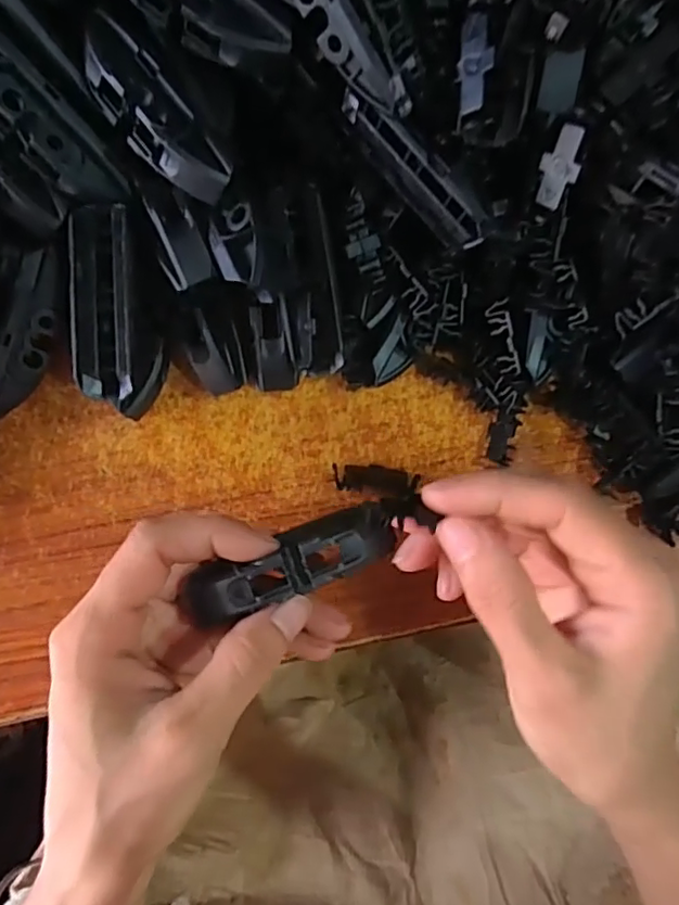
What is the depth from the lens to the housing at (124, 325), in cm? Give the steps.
Opposite edges: (122, 204), (126, 417)
Actual span across the view: about 8.1 cm
Span in the image = sqrt((126 - 122)^2 + (417 - 204)^2) = 213 px
Focal length: about 600 px
Depth = focal length * actual span / span in the image = 600 * 8.1 / 213 = 22.8 cm
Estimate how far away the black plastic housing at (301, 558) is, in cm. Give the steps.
Opposite edges: (180, 608), (392, 523)
Actual span across the view: about 7.8 cm
Span in the image = sqrt((392 - 180)^2 + (608 - 523)^2) = 228 px
Depth = focal length * actual span / span in the image = 600 * 7.8 / 228 = 20.5 cm
